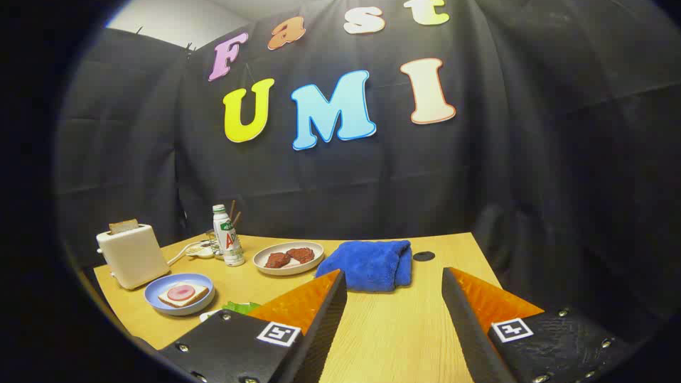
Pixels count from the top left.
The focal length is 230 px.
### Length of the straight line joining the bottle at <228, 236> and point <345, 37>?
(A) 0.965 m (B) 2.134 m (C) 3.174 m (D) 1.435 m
A

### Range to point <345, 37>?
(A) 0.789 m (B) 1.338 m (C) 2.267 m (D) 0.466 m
A

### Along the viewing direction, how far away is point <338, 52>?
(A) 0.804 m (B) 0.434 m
A

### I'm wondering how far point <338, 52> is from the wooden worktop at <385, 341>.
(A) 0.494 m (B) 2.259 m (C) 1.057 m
C

